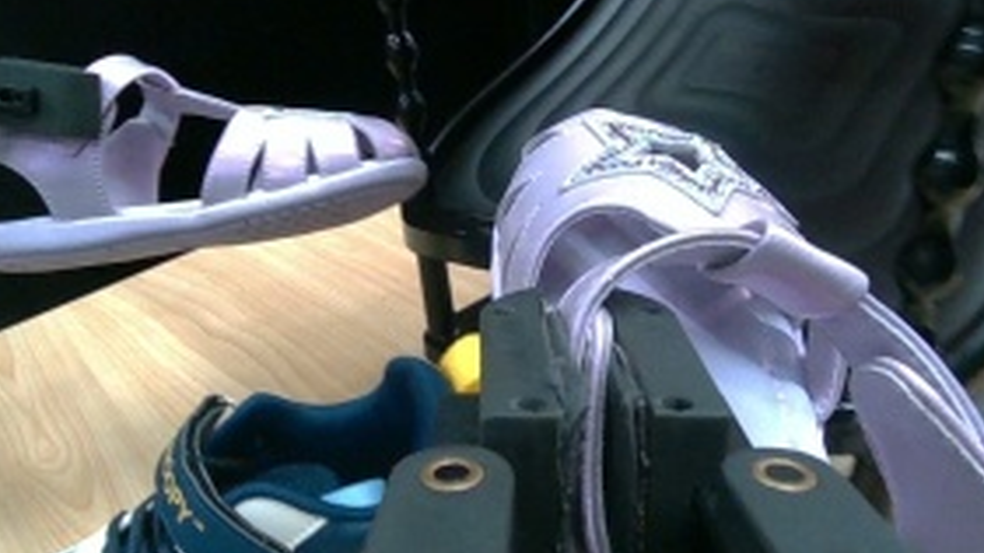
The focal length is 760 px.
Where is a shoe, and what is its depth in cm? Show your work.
Location: (309, 169)
Endpoints: (17, 171), (389, 125)
Span in pixels = √((389 − 17)² + (171 − 125)²) = 375 px
Physical span ≈ 13.9 cm
Distance from the camera = focal length × physical span / span in pixels = 760 × 13.9 / 375 = 28.2 cm
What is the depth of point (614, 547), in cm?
8.4
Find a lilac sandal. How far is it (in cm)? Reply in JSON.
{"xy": [635, 211], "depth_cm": 12.5}
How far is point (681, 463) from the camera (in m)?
0.077
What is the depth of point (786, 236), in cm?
11.8
